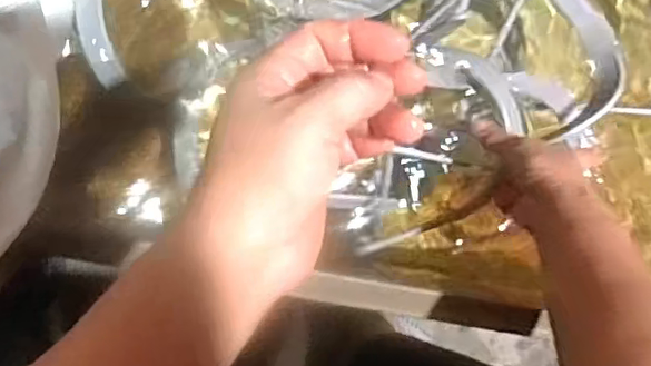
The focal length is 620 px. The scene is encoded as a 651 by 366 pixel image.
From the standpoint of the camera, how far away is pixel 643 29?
728mm

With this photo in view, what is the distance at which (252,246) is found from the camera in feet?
0.73

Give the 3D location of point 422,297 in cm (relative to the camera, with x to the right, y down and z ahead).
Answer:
(6.2, 8.0, 48.1)

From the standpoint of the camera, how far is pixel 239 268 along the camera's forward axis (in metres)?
0.23

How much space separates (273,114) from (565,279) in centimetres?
27.9

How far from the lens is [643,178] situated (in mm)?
758

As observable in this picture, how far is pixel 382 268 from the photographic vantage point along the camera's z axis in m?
0.63

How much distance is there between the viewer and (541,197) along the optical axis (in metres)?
0.50

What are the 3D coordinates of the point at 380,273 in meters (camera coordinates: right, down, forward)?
(0.044, 0.084, 0.631)

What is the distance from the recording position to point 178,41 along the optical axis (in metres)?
0.62

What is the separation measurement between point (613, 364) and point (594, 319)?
3.0 cm

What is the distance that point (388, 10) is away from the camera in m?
0.57

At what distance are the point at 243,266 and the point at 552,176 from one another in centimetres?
33.0

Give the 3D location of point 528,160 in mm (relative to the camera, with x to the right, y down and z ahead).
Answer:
(145, -20, 514)

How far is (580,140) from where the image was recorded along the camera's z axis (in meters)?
0.63

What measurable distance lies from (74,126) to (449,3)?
0.35 m
